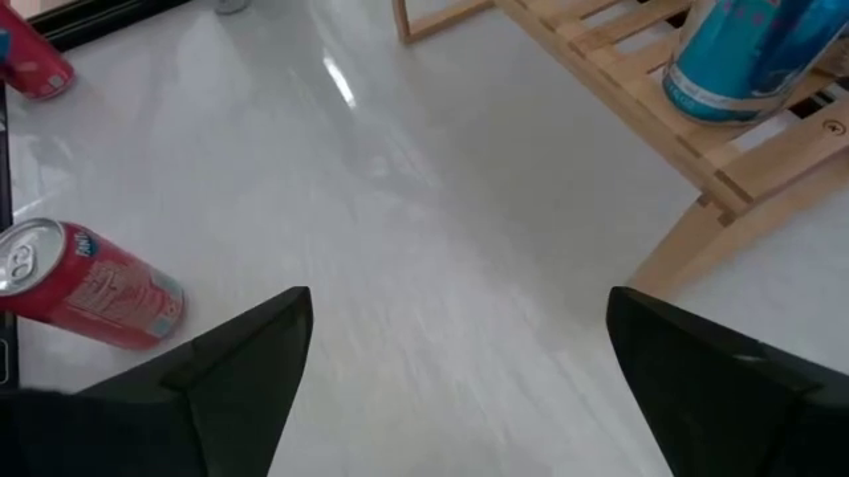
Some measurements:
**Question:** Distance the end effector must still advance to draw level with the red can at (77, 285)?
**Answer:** Around 14.9 cm

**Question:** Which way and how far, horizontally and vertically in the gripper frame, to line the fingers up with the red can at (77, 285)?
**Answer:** Left 23.1 cm, down 6.9 cm

